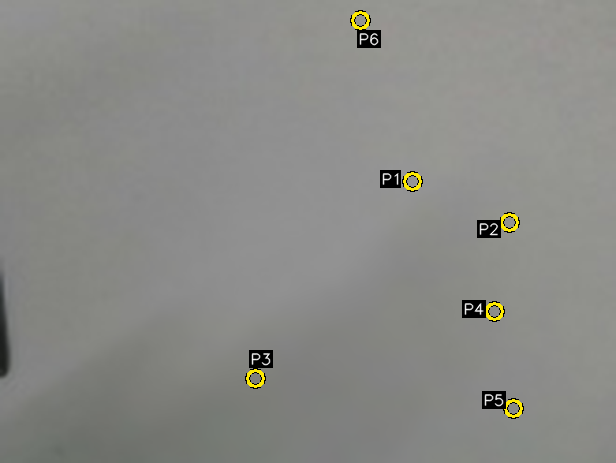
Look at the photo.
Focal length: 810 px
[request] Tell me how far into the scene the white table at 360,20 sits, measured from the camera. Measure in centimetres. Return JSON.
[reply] {"estimate_cm": 17.7}
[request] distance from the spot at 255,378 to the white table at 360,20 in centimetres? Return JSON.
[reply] {"estimate_cm": 8.5}
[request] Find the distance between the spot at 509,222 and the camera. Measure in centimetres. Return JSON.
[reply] {"estimate_cm": 15.6}
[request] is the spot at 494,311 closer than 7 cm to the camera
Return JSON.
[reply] {"estimate": false}
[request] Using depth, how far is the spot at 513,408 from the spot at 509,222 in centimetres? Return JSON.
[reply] {"estimate_cm": 3.6}
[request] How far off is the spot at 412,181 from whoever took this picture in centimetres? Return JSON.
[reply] {"estimate_cm": 15.7}
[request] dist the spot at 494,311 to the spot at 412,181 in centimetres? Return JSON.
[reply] {"estimate_cm": 2.9}
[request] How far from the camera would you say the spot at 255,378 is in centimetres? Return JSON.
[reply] {"estimate_cm": 13.2}
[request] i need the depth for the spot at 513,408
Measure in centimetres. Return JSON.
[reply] {"estimate_cm": 13.7}
